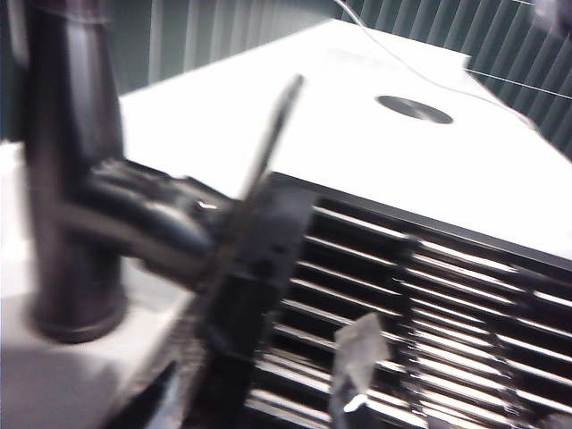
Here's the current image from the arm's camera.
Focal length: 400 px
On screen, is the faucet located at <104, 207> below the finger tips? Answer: No
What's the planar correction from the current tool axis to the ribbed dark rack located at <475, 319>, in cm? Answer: Right by 18.0 centimetres, down by 19.6 centimetres
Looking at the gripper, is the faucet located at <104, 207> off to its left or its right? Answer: Left
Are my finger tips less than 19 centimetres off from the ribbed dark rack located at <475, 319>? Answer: No
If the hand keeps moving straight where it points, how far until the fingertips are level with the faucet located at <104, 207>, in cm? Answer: About 7.2 centimetres
